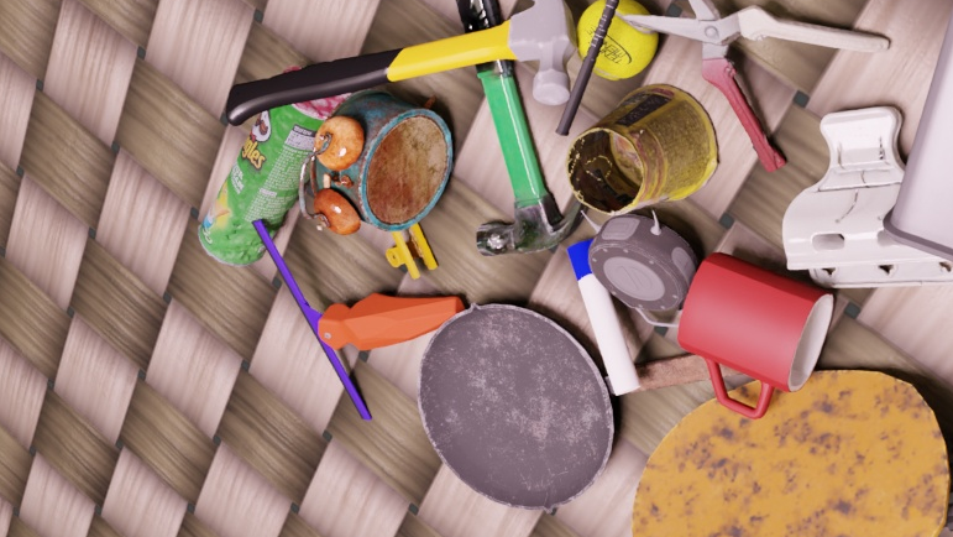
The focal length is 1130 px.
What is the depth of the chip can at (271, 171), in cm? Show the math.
Opposite edges: (302, 101), (225, 264)
True size across the view ≈ 17.6 cm
Apparent size = sqrt((302 - 225)^2 + (264 - 101)^2) = 180 px
Distance from the camera = focal length * true size / apparent size = 1130 * 17.6 / 180 = 110.5 cm
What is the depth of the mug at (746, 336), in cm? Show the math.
Opposite edges: (773, 272), (724, 406)
True size across the view ≈ 11.4 cm
Apparent size = sqrt((773 - 724)^2 + (406 - 272)^2) = 143 px
Distance from the camera = focal length * true size / apparent size = 1130 * 11.4 / 143 = 90.1 cm
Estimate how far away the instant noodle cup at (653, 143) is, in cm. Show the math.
Opposite edges: (568, 155), (719, 155)
True size across the view ≈ 12.0 cm
Apparent size = 719 - 568 = 151 px
Distance from the camera = focal length * true size / apparent size = 1130 * 12.0 / 151 = 89.8 cm
